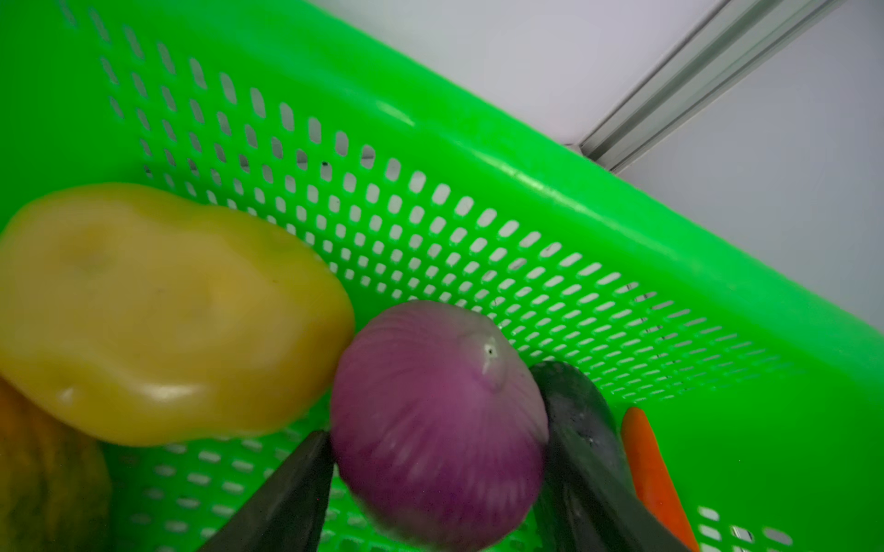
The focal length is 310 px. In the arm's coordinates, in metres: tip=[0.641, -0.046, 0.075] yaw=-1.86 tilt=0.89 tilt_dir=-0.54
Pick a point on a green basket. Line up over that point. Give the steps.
Green basket: at (237, 104)
Spot straight below the gripper: (433, 443)
Offset right in the image: about -0.063 m
Offset up in the image: about 0.081 m
Image right, in the arm's axes = (cos(yaw), sin(yaw)) = (cos(-1.86), sin(-1.86)) = (-0.285, -0.958)
Image up, in the arm's axes = (-sin(yaw), cos(yaw)) = (0.958, -0.285)
Move = offset right * image right + offset up * image up = -0.063 * (-0.285, -0.958) + 0.081 * (0.958, -0.285) = (0.096, 0.037) m
Target = tip + move = (0.641, -0.046) + (0.096, 0.037) = (0.737, -0.009) m
Length of the move = sqrt(0.096^2 + 0.037^2) = 0.103 m
Lined up before moving (within 0.02 m)? 0.103 >= 0.02, so no
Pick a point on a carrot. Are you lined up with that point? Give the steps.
Carrot: at (655, 489)
Spot straight below the gripper: (433, 443)
Offset right in the image: about 0.114 m
Offset up in the image: about -0.025 m
Image right, in the arm's axes = (cos(yaw), sin(yaw)) = (cos(-1.86), sin(-1.86)) = (-0.285, -0.958)
Image up, in the arm's axes = (-sin(yaw), cos(yaw)) = (0.958, -0.285)
Move = offset right * image right + offset up * image up = 0.114 * (-0.285, -0.958) + (-0.025) * (0.958, -0.285) = (-0.056, -0.102) m
Target = tip + move = (0.641, -0.046) + (-0.056, -0.102) = (0.585, -0.148) m
Length of the move = sqrt((-0.056)^2 + (-0.102)^2) = 0.116 m
Lined up (within 0.02 m)? 0.116 >= 0.02, so no
